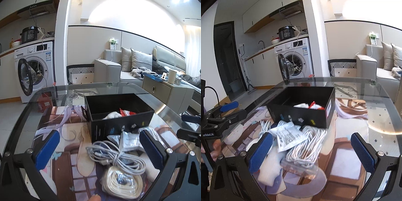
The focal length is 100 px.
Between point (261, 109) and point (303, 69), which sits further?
point (303, 69)

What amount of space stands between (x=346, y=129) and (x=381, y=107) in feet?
0.56

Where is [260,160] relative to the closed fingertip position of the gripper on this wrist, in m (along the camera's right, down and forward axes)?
(-0.056, 0.009, -0.055)

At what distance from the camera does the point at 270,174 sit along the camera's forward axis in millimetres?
129

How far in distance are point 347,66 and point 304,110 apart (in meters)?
1.68

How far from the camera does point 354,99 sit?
1.028 ft

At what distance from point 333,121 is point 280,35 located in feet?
5.39

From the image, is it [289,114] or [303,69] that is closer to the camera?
[289,114]

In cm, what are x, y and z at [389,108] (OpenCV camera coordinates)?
(30.7, 2.2, 22.4)

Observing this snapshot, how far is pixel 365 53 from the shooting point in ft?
4.03

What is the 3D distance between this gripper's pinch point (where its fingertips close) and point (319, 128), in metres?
0.09

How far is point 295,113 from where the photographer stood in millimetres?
227

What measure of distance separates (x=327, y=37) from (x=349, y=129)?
5.750ft

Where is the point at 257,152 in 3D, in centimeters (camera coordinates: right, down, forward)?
(-4.2, 4.6, 7.0)

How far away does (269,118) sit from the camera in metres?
0.33

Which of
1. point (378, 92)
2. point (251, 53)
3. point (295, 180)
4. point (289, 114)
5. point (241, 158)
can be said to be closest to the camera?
point (241, 158)

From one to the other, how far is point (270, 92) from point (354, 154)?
542mm

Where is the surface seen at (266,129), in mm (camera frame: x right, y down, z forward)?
(-90, 72, 222)

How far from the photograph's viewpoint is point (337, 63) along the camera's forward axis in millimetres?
1583

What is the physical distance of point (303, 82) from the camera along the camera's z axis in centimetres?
60.7

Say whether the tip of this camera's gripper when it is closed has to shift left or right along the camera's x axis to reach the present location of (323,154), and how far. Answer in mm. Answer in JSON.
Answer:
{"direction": "right", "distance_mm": 30}

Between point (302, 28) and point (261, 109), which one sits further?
point (302, 28)

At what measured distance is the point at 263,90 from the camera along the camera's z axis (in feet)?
7.03

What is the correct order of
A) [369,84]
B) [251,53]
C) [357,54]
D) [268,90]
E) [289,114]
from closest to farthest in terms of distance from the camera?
1. [289,114]
2. [369,84]
3. [268,90]
4. [357,54]
5. [251,53]

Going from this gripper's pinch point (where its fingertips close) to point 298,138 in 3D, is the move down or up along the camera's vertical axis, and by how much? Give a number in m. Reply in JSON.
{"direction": "down", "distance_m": 0.032}

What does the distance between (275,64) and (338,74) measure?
123.3 centimetres

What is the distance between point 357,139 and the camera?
0.266ft
